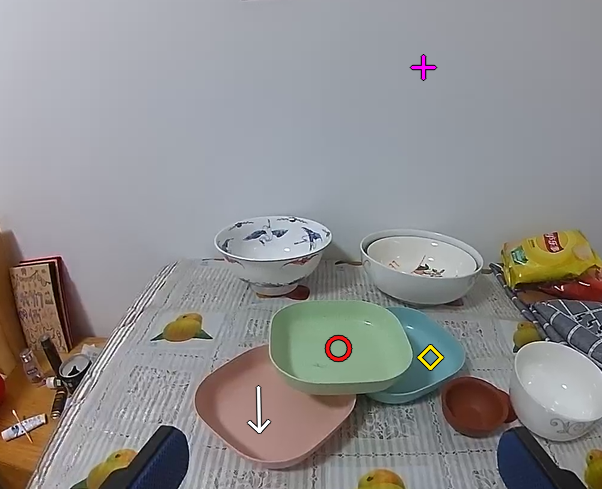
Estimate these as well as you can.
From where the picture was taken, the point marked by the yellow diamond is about 16 inches away.
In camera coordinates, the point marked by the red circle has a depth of 15 inches.
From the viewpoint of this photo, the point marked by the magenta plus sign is 22 inches away.
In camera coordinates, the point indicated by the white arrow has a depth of 13 inches.
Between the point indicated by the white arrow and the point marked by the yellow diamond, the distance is 9 inches.
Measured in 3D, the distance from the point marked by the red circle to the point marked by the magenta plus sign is 19 inches.
